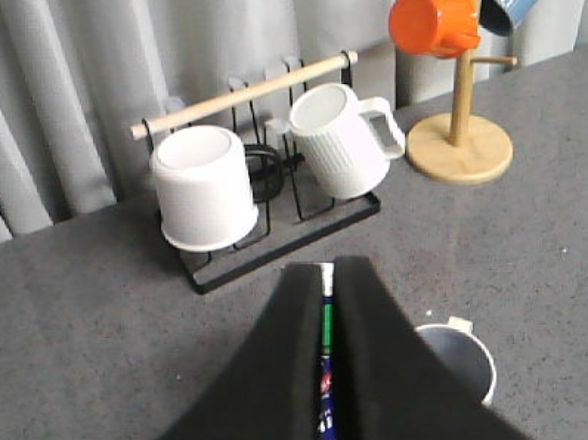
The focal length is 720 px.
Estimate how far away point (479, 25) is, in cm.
83.5
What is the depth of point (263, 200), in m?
0.80
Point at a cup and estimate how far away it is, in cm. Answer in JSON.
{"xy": [347, 155], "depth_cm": 72.8}
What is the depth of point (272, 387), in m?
0.08
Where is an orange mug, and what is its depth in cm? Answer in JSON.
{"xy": [432, 22], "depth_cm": 72.2}
